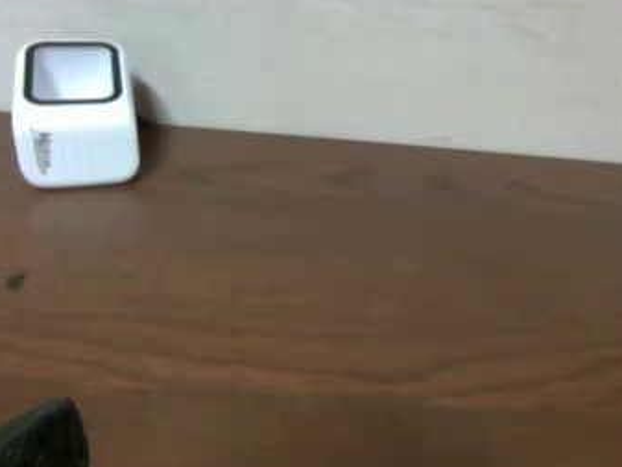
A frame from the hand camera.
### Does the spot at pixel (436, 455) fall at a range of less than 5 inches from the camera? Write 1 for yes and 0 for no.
0

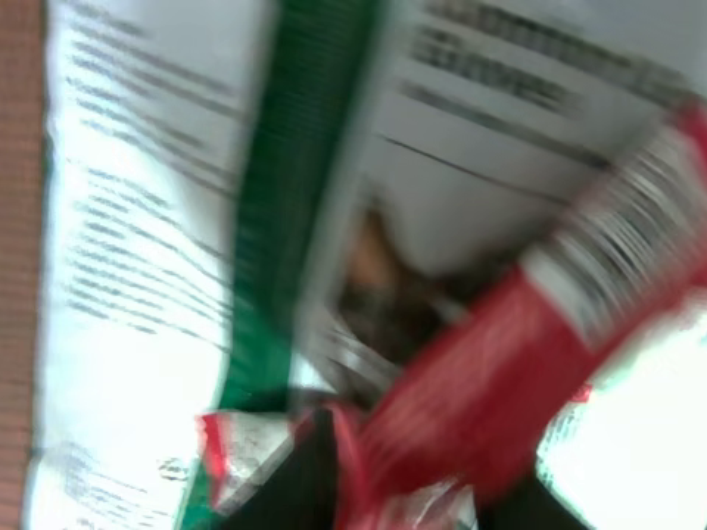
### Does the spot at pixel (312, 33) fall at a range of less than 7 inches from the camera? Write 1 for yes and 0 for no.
1

